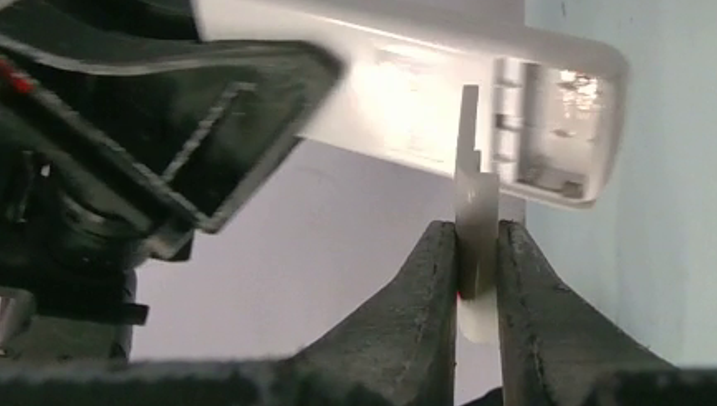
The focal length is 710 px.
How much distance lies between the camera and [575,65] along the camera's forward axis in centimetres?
17.9

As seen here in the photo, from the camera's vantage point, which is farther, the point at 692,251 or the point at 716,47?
the point at 692,251

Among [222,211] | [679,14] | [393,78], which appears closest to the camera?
[393,78]

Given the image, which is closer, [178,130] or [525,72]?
[525,72]

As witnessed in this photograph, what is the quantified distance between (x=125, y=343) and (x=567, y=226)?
420 millimetres

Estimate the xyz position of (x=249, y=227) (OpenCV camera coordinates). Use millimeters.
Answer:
(-108, 24, 766)

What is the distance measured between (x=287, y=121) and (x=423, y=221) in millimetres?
581

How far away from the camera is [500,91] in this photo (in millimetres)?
190

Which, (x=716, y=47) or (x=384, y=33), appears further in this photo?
(x=716, y=47)

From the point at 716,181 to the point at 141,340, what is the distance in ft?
1.932

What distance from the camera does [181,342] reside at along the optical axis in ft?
2.598

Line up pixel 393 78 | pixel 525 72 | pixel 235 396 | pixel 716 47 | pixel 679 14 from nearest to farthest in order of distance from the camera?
1. pixel 235 396
2. pixel 525 72
3. pixel 393 78
4. pixel 716 47
5. pixel 679 14

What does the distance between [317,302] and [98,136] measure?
0.567 m

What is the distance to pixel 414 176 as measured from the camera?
2.567 feet

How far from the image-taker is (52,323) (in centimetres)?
34.1

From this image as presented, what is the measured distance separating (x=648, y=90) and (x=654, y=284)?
0.477ft

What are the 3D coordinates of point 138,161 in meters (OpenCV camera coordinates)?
(-0.072, -0.015, 0.255)

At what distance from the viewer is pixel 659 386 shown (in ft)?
0.107

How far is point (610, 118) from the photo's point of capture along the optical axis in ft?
0.598

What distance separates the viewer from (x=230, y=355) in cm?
80.7

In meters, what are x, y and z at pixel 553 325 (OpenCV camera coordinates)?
(0.024, 0.015, 0.086)

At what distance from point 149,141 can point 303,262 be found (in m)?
0.540

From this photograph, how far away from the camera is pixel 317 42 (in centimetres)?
21.1
